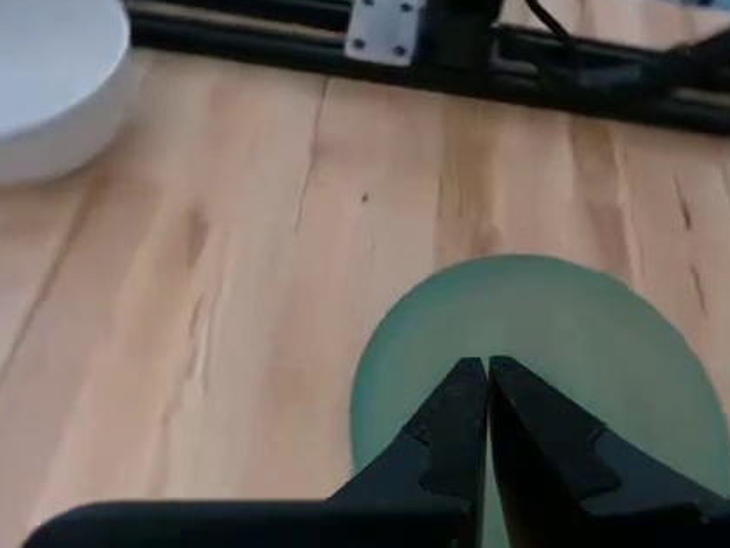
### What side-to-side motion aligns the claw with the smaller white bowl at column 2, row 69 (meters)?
Left: 0.28 m.

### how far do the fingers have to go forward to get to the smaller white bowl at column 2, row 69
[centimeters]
28 cm.

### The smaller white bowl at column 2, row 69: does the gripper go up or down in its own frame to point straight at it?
Up.

